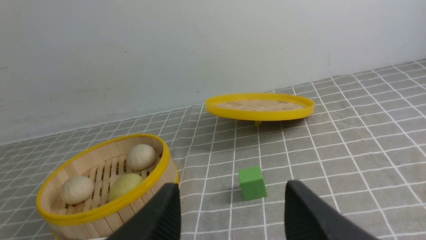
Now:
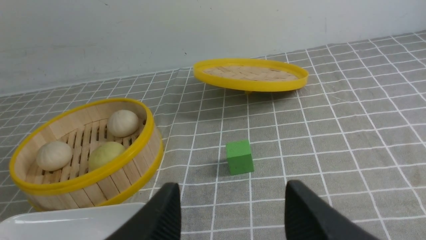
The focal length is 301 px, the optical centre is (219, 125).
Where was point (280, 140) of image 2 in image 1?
[291, 165]
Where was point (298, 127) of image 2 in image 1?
[307, 153]
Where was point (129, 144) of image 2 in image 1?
[147, 175]
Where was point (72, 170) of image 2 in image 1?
[94, 203]
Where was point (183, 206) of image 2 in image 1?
[199, 232]
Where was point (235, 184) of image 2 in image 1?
[249, 209]
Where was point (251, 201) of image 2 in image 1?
[266, 224]
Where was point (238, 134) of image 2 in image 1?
[250, 162]
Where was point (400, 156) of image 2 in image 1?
[409, 175]
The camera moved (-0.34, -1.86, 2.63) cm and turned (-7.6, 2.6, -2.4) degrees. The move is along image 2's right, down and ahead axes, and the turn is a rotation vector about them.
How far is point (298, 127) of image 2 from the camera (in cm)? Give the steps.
Same point in image 1: (307, 153)
Lens distortion: small
With the camera's turn undone = (307, 153) rotated by (7.6, -2.6, 2.4) degrees = (292, 116)
Parallax in y = 116 - 127 = -11 px
Pixels from centre = 116 - 125 = -9 px
Depth = (focal length · move down - pixels from centre · move ahead) / parallax = (301 · (-1.86) - (-9) · 2.63) / (-11) = (-559.86 - (-23.67)) / (-11) = -536.19 / (-11) = 48.7 cm
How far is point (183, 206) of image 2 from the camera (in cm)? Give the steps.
Same point in image 1: (199, 232)
Lens distortion: small
With the camera's turn undone = (199, 232) rotated by (7.6, -2.6, 2.4) degrees = (183, 188)
Parallax in y = 188 - 206 = -18 px
Pixels from centre = 188 - 125 = 63 px
Depth = (focal length · move down - pixels from centre · move ahead) / parallax = (301 · (-1.86) - 63 · 2.63) / (-18) = (-559.86 - 165.69) / (-18) = -725.55 / (-18) = 40.3 cm
